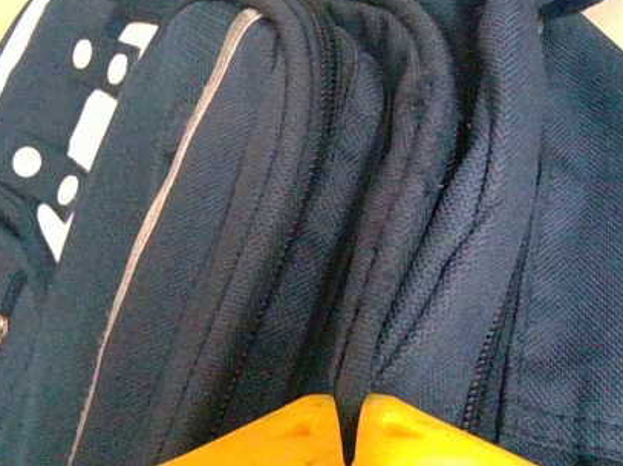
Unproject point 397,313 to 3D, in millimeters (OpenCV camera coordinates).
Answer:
(15, 14, 108)

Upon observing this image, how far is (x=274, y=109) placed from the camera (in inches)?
5.30

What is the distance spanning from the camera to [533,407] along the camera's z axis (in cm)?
12.1

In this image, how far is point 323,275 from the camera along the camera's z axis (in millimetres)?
124

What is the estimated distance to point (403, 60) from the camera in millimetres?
134

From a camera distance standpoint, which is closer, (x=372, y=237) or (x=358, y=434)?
(x=358, y=434)

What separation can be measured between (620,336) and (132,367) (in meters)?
0.103

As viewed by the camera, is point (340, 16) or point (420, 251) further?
point (340, 16)

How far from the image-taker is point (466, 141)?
0.400 feet

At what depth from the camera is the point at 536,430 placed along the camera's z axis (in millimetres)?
119

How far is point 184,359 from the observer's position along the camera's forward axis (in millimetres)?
123

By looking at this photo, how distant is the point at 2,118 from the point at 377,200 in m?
0.266

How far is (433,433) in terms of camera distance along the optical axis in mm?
79

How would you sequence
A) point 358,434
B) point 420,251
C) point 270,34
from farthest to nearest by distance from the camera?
1. point 270,34
2. point 420,251
3. point 358,434

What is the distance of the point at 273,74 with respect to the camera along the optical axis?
0.456ft

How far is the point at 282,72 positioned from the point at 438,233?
0.054 meters

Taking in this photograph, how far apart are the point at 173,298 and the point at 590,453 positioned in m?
0.089

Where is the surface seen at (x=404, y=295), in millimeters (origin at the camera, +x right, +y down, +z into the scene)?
(17, 11, 109)

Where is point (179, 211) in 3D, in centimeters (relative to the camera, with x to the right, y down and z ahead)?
(-2.9, -0.5, 13.5)

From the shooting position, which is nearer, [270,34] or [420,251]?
[420,251]

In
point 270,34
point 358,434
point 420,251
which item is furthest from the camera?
point 270,34

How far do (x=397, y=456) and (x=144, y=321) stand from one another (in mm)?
74
